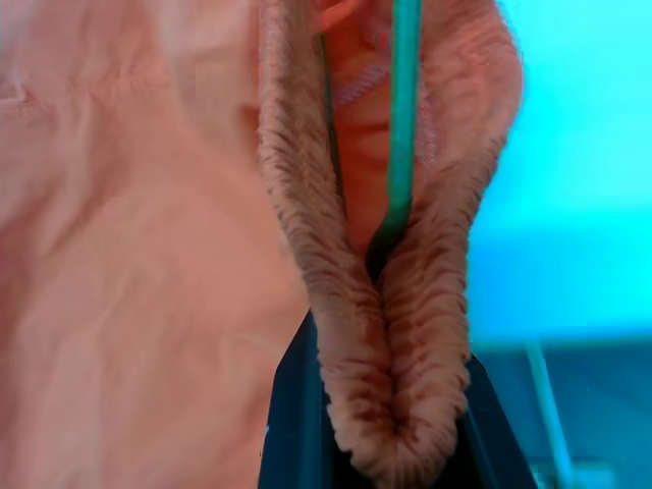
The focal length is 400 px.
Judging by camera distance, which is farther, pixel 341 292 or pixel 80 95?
pixel 80 95

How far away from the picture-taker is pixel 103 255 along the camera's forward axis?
6.21 inches

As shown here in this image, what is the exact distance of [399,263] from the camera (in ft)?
0.217

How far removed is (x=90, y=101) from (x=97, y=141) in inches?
0.72

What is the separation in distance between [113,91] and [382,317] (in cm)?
16.0

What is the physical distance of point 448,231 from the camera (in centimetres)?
6.3

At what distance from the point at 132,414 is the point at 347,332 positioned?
106mm

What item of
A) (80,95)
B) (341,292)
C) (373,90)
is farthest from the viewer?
(80,95)

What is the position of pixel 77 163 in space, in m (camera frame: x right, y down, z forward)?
(-0.101, -0.034, 0.164)

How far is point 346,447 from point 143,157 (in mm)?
146

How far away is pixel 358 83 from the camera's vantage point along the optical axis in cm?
12.2

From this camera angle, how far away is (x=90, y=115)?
166 millimetres

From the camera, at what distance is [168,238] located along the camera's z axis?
0.497ft

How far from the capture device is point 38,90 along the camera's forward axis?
6.72 inches

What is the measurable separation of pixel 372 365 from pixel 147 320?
0.355 ft

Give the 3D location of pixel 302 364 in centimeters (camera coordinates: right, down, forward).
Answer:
(-0.3, 1.8, 6.3)

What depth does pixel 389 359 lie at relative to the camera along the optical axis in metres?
0.061

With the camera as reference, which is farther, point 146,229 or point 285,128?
point 146,229

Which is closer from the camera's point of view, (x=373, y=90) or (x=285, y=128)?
(x=285, y=128)

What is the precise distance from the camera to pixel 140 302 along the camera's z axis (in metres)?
0.146

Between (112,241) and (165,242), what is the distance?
2.5cm

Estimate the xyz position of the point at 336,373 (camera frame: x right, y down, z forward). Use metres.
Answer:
(0.002, 0.019, 0.059)

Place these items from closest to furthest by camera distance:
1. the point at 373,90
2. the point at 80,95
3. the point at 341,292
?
the point at 341,292 < the point at 373,90 < the point at 80,95
